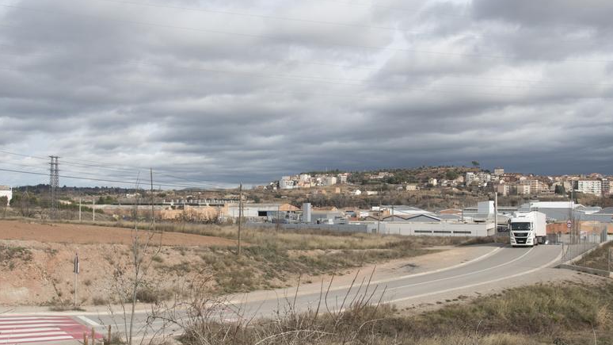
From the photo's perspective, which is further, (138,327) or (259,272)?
(259,272)

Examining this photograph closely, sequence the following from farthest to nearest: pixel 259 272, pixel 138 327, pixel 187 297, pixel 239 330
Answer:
pixel 259 272 > pixel 138 327 > pixel 187 297 > pixel 239 330

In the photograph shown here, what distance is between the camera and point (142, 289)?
2983cm

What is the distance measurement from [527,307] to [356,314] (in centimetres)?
2434

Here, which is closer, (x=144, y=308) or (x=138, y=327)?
(x=138, y=327)

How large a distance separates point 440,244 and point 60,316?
56800mm

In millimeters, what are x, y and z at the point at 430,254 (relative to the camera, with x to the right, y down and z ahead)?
(12409, 8253, 59794)

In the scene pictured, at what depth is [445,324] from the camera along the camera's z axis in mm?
24425

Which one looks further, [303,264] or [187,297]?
[303,264]

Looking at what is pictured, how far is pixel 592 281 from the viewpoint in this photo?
40070 millimetres

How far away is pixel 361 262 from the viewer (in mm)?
45746

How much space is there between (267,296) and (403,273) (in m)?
16.7

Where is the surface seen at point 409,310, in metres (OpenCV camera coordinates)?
(4.88, 6.55, 28.08)

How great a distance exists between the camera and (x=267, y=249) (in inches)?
1912

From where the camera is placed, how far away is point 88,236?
4488 centimetres

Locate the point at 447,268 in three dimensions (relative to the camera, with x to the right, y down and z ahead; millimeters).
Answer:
(11485, 7856, 48532)

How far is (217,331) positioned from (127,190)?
18.4ft

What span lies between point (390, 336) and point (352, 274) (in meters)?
24.8

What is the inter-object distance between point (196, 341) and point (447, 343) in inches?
260

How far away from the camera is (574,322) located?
2829cm

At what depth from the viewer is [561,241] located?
69.4 meters

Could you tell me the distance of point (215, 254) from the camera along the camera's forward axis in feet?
139

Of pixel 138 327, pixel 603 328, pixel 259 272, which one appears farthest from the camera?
pixel 259 272
